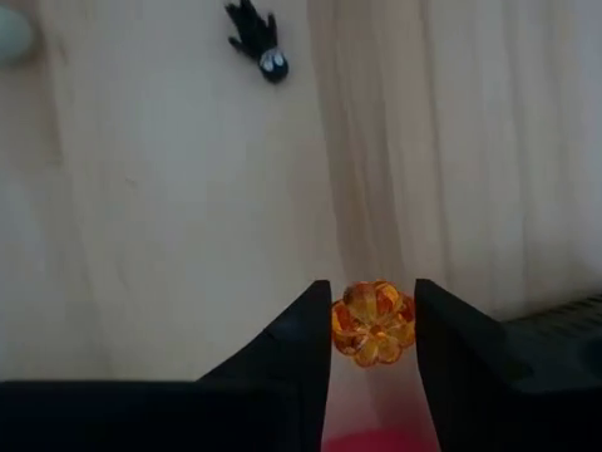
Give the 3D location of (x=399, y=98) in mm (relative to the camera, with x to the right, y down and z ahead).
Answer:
(44, -57, 181)

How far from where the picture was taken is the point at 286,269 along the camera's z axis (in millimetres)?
189

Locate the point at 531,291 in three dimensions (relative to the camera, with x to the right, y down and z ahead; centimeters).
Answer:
(11.4, 3.3, 19.6)

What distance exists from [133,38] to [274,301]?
0.127 m

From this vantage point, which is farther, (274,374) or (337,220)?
(337,220)

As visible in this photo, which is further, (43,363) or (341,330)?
(43,363)

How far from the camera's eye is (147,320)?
0.619 feet

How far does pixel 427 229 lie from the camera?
18.9cm

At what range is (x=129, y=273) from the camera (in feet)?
0.609

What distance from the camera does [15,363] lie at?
0.188 m

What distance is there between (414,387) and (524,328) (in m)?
0.060

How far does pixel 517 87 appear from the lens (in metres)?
0.183

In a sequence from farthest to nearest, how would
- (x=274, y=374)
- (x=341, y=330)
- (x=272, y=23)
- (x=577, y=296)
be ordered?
1. (x=577, y=296)
2. (x=272, y=23)
3. (x=341, y=330)
4. (x=274, y=374)

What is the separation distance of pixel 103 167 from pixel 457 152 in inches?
6.15

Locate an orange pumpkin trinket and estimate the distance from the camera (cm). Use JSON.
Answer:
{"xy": [373, 323], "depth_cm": 10.9}

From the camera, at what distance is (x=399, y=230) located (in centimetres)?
18.9

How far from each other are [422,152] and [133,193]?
129 millimetres

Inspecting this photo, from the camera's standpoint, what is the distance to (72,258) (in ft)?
0.603
